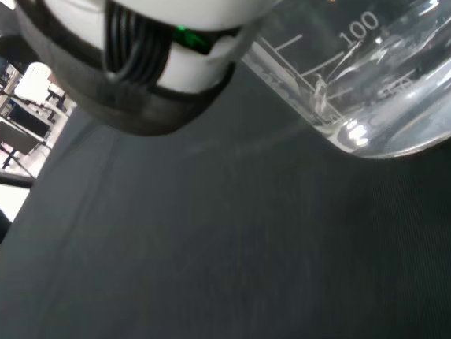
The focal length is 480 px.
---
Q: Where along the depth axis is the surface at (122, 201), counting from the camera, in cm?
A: Somewhere near 34.2 centimetres.
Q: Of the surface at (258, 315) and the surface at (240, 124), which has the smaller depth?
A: Pretty sure it's the surface at (258, 315).
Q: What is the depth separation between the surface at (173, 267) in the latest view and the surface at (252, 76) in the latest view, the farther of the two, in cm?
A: Around 5.4 centimetres, I think.
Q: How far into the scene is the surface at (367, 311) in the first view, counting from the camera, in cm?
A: I'd estimate 13.4 centimetres.
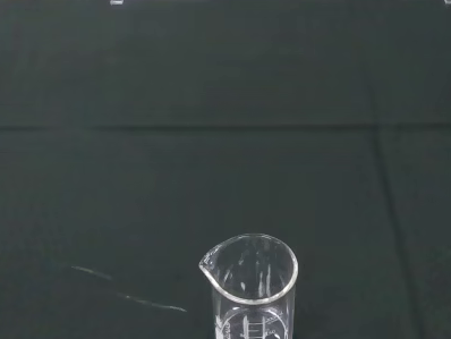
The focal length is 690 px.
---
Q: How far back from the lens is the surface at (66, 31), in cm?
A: The surface at (66, 31) sits about 97.2 centimetres away.
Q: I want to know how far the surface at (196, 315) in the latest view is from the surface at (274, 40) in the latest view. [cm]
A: About 46.3 centimetres apart.
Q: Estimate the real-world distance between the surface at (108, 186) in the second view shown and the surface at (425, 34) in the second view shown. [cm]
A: They're about 49.3 centimetres apart.
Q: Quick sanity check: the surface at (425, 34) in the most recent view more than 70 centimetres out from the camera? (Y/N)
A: Y
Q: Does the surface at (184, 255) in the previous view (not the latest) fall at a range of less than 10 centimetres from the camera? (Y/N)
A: N
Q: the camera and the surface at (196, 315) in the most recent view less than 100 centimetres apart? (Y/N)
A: Y
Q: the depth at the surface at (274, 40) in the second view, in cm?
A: I'd say 94.2 centimetres.
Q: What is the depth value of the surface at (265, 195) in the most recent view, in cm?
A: I'd estimate 71.5 centimetres.
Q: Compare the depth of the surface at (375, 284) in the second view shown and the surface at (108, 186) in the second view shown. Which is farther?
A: Farther: the surface at (108, 186) in the second view shown
